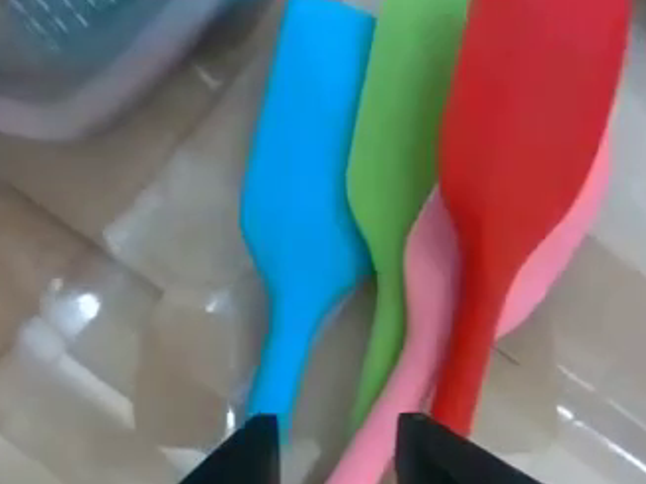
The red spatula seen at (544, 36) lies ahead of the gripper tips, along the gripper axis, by 4.1 centimetres.
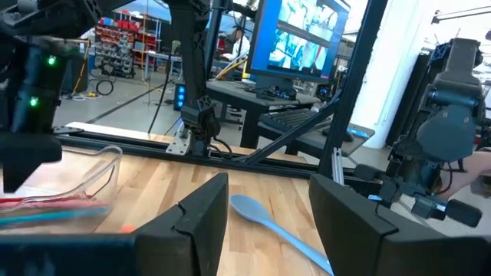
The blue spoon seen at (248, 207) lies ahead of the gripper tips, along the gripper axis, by 31.9 centimetres.
